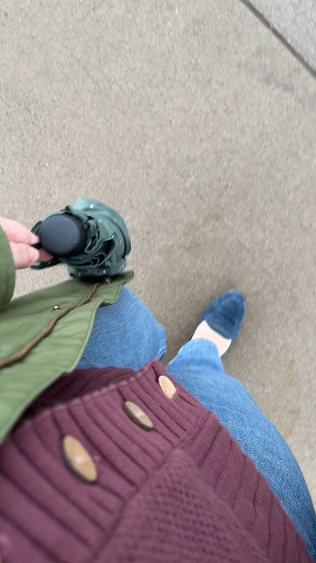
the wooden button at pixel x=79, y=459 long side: 3.0 cm
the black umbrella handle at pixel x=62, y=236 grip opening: 4.4 cm
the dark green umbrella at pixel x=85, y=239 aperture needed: 7.2 cm
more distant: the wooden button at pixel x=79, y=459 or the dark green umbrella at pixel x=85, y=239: the dark green umbrella
